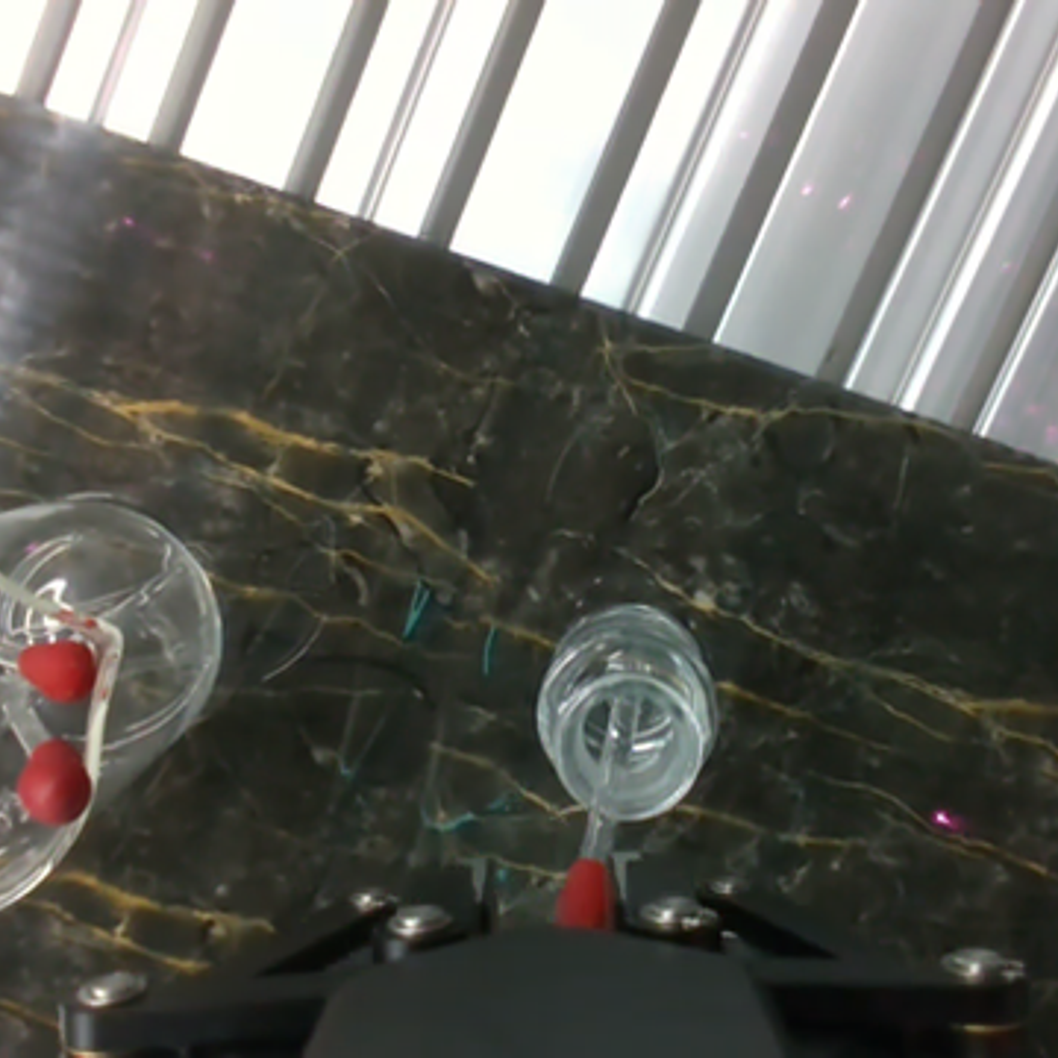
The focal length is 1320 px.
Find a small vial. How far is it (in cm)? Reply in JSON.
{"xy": [624, 703], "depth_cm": 32.7}
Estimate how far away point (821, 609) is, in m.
0.38
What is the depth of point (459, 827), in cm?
39.0
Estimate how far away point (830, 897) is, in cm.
38.9
